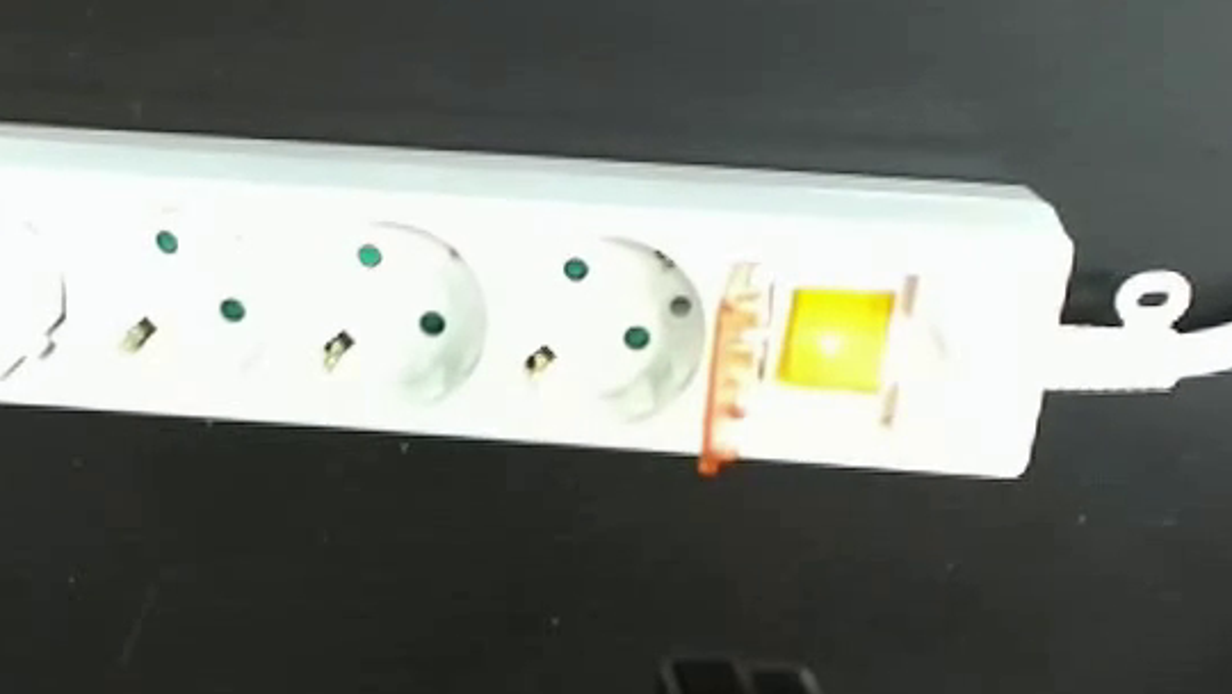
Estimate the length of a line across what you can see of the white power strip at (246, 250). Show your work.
Actual size ~ 5.6 cm
Edges: (236, 419), (253, 141)
Apparent size = sqrt((253 - 236)**2 + (419 - 141)**2) = 279 px
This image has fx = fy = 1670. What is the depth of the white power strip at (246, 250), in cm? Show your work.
Depth = focal length * actual size / apparent size = 1670 * 5.6 / 279 = 33.5 cm
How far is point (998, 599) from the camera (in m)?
0.39
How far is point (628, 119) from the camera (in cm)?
34.4
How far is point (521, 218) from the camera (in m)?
0.32
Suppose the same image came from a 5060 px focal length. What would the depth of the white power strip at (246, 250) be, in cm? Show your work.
Depth = focal length * actual size / apparent size = 5060 * 5.6 / 279 = 101.6 cm
